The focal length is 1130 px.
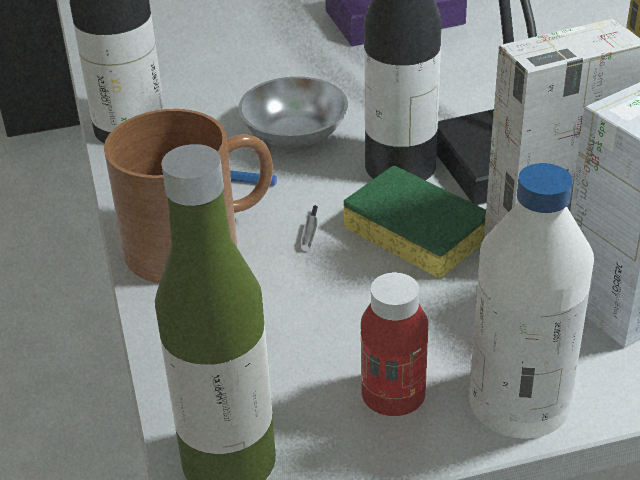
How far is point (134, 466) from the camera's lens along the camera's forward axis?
5.275 feet

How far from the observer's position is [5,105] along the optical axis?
2225 millimetres

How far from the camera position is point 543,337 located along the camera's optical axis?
668 millimetres

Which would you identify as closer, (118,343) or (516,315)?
(516,315)

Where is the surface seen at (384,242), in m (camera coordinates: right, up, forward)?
(0.050, -0.002, 0.869)

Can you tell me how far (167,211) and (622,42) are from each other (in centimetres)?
33.5

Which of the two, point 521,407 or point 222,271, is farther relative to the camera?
point 521,407

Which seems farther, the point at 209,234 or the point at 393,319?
the point at 393,319

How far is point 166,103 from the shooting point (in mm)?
1050

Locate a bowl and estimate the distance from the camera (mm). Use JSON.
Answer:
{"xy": [293, 110], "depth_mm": 1022}

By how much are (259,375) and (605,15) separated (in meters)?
0.67

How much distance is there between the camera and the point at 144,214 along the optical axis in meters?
0.81

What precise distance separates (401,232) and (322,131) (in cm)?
15.0

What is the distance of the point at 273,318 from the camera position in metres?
0.82

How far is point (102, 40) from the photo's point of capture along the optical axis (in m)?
0.93

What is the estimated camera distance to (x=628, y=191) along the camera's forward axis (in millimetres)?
719

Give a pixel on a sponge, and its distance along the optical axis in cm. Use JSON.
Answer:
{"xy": [415, 220], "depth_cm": 85.8}

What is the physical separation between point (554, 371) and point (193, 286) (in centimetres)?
23.5

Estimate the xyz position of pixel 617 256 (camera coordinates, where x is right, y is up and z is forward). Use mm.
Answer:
(198, -11, 752)
